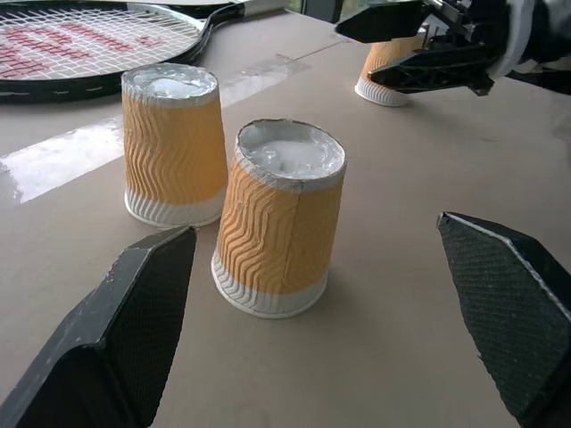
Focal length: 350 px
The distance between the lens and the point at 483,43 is 26.0 centimeters.
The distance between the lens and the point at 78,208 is 22.5 centimeters.
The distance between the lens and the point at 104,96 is 34.1 centimeters.
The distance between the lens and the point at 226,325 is 17.9 centimeters.
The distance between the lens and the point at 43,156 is 25.9 centimeters.
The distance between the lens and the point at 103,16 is 48.2 centimeters.
